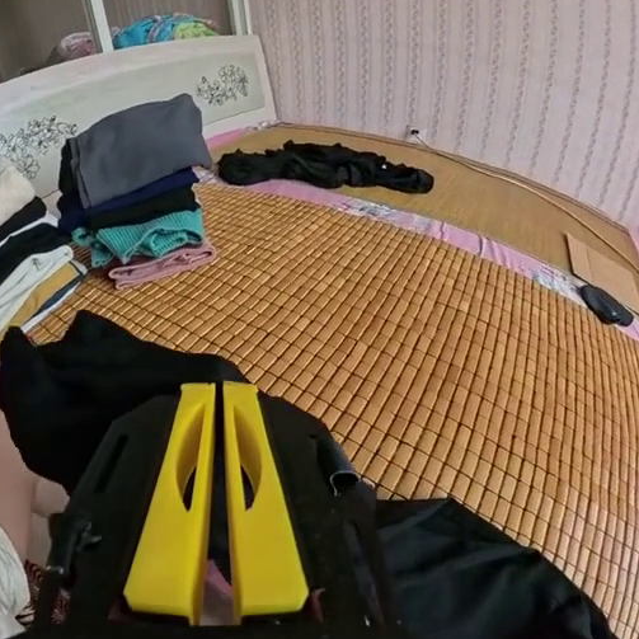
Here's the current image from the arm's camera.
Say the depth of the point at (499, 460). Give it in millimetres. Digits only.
458

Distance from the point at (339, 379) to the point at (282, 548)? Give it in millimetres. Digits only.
483

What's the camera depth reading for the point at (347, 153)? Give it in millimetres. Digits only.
1217

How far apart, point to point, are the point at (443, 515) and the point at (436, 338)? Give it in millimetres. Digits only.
314

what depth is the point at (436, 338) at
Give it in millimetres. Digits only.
632

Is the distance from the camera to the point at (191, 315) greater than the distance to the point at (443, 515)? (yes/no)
yes

